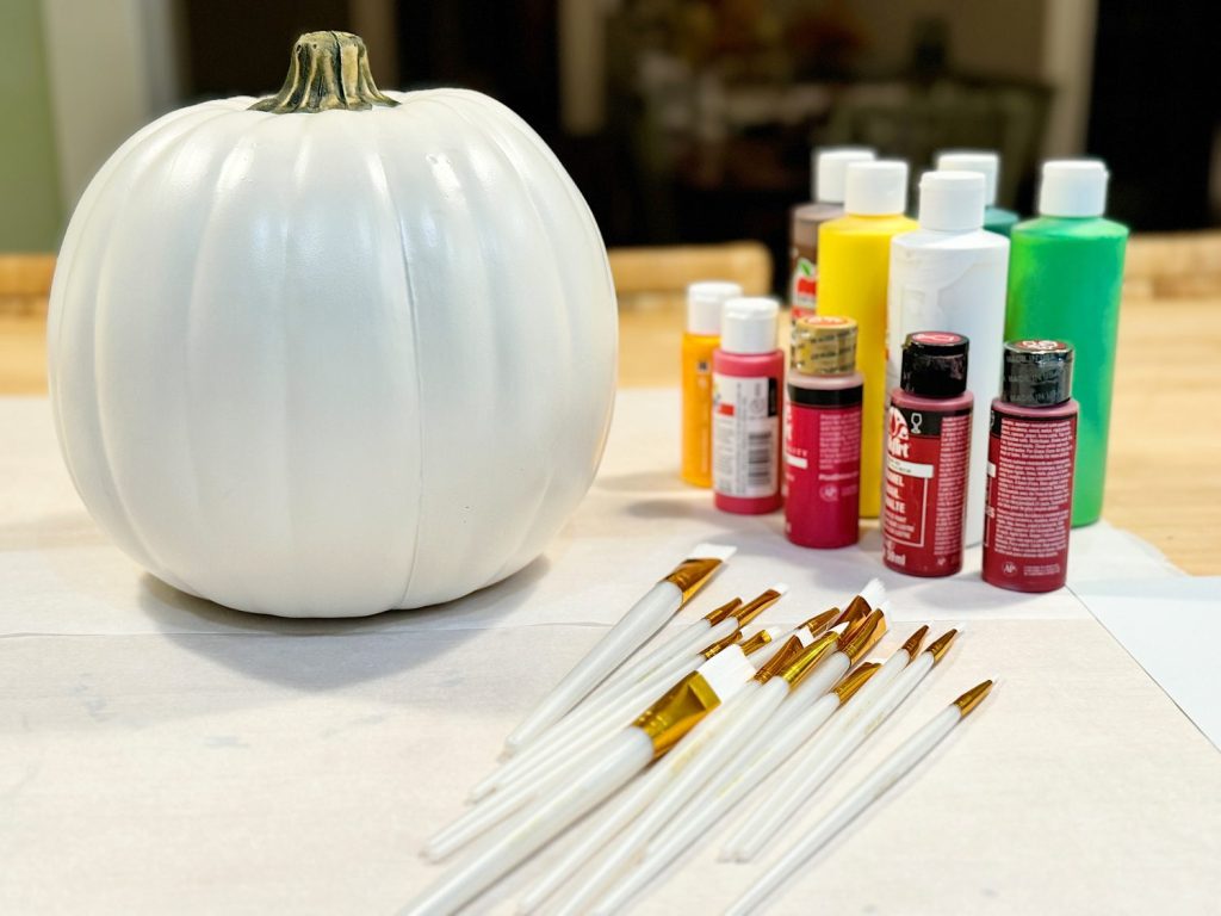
Depth estimate for the green paint bottle at <1074, 302>, please. Give it in millimetres. Digits only.
924
Depth estimate for the plastic paint bottle at <953, 299>, please. Give it in millimetres. Digits only.
903
Depth estimate for the red paint bottle at <1032, 468>, please. Give it in millimetres. Digits only.
864
Depth estimate for the fine tip paintbrush at <561, 757>, please. Give it in millimetres. Digits only.
744
Depth estimate for the white pumpkin at <333, 346>, please. Give it in millimetres. Digits only.
796
Depth estimate for the point at <316, 410>, please. Give it in millimetres. Digits only.
799
